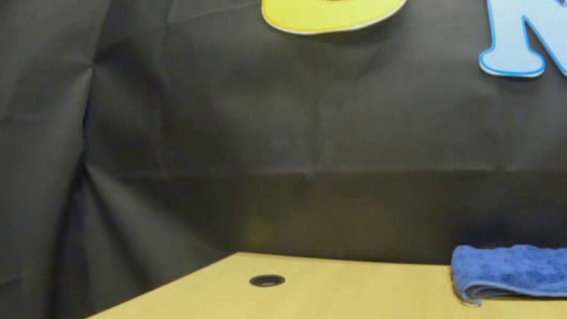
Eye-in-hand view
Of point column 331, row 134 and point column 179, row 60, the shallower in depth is point column 331, row 134.
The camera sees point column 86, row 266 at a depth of 0.754 metres.
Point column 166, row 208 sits 0.750 metres from the camera.
